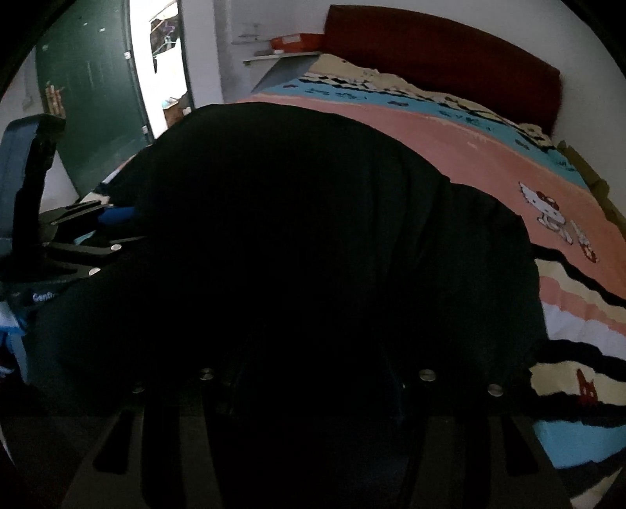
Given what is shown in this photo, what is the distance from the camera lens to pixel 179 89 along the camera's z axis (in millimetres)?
1806

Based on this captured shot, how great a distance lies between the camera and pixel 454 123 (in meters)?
0.628

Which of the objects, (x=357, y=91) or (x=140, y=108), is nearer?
(x=357, y=91)

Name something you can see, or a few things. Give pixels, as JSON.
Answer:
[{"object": "green door", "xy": [90, 98]}, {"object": "garment", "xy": [294, 215]}]

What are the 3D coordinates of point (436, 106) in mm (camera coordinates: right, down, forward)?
(494, -673, 752)

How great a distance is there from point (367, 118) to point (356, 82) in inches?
24.06

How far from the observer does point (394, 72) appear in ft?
3.168

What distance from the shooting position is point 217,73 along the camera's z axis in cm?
85.1

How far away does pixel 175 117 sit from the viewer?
6.510 feet

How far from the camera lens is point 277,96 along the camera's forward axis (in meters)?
0.747

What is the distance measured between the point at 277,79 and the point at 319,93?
54.4 centimetres

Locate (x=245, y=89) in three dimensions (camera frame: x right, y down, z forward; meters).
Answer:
(-0.416, -1.014, 1.053)

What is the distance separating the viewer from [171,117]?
6.288 ft

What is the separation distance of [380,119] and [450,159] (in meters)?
0.250

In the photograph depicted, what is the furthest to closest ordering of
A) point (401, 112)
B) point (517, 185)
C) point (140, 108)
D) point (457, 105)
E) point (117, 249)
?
1. point (140, 108)
2. point (457, 105)
3. point (401, 112)
4. point (517, 185)
5. point (117, 249)

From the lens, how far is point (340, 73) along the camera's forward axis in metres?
0.980

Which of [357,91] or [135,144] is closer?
[357,91]

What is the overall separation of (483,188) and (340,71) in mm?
1118
